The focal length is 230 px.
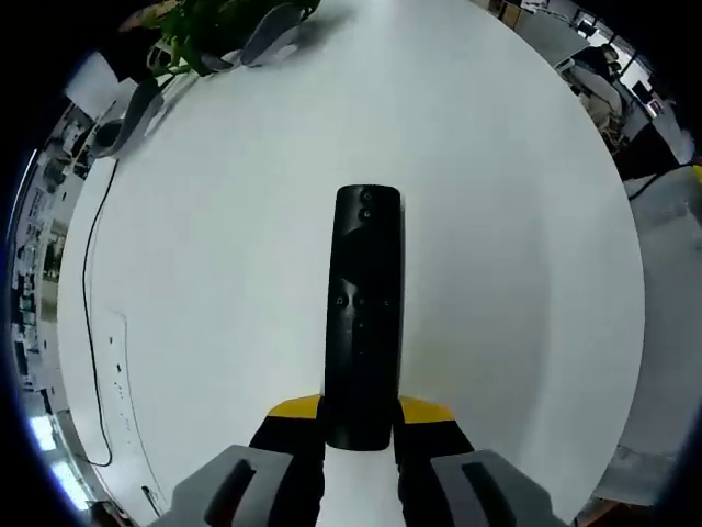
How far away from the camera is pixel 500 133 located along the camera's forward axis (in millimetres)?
142

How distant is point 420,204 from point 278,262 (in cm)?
9.4

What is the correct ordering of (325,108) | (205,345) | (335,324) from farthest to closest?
(325,108) > (205,345) > (335,324)

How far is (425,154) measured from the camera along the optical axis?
14.0 centimetres

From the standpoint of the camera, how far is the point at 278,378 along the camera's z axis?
0.409 ft

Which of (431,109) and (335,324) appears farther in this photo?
(431,109)

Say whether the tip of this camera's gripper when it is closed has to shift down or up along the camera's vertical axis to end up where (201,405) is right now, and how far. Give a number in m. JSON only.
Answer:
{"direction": "down", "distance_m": 0.042}

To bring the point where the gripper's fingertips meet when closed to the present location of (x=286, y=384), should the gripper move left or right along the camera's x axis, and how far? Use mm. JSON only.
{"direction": "left", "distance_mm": 43}

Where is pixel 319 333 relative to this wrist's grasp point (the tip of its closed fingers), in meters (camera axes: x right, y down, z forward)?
(-0.022, -0.022, 0.003)

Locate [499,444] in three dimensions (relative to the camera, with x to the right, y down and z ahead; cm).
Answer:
(9.4, 11.1, 10.9)

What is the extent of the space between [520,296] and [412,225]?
0.273 feet

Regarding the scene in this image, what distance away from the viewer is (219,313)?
0.132m

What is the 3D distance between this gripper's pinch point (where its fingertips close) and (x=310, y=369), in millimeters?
27

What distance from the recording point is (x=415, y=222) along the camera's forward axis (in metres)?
0.133

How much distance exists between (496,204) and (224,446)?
0.264 m

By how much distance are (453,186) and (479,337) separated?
3.84 inches

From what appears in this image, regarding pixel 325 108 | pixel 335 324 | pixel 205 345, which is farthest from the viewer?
pixel 325 108

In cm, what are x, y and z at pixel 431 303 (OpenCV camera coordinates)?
(3.8, 1.2, 12.6)

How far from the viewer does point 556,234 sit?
12.7 centimetres

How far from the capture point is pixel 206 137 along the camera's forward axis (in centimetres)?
15.9

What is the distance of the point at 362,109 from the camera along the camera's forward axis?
150 millimetres

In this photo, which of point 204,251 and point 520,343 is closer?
point 520,343

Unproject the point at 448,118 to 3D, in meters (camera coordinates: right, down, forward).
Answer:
(0.070, -0.135, 0.145)

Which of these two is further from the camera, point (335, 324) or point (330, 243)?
point (330, 243)

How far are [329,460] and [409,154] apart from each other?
0.211 meters

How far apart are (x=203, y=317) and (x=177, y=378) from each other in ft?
0.206

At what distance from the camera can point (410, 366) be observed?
12.2 cm
